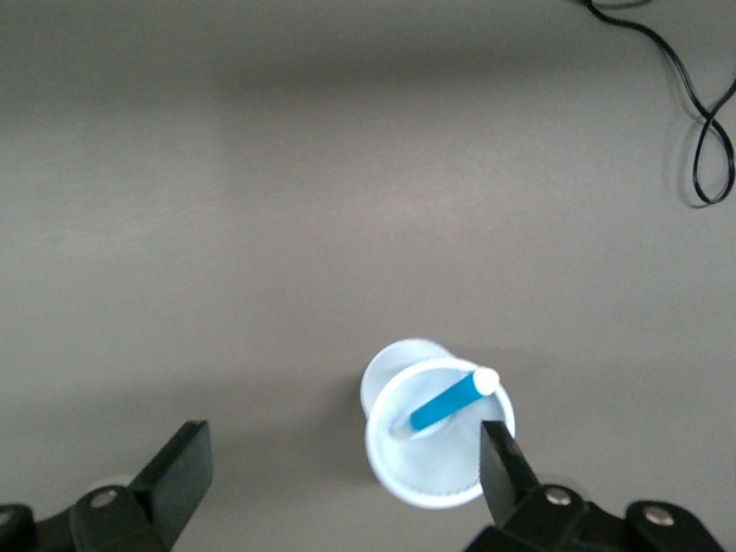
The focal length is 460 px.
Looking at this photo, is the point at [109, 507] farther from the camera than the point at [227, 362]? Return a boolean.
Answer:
False
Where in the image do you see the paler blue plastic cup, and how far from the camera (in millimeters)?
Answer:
I can't spot any paler blue plastic cup.
